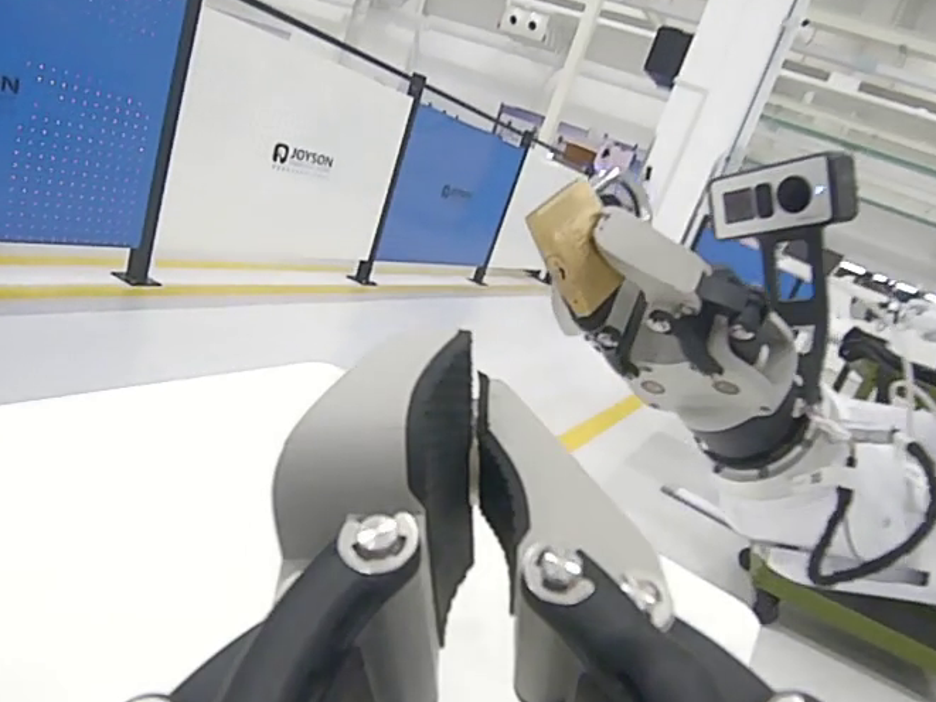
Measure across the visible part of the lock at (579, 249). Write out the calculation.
Physical span ≈ 4.5 cm
Edge pixels: (554, 196), (605, 301)
Apparent span = √((605 - 554)² + (301 - 196)²) = 117 px
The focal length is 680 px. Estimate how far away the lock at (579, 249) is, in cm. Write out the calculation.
Depth = focal length · physical span / apparent span = 680 · 4.5 / 117 = 26.2 cm
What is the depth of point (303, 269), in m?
3.428
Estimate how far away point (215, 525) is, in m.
0.499
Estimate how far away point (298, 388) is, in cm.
76.6
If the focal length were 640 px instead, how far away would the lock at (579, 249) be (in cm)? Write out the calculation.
Depth = focal length · physical span / apparent span = 640 · 4.5 / 117 = 24.6 cm
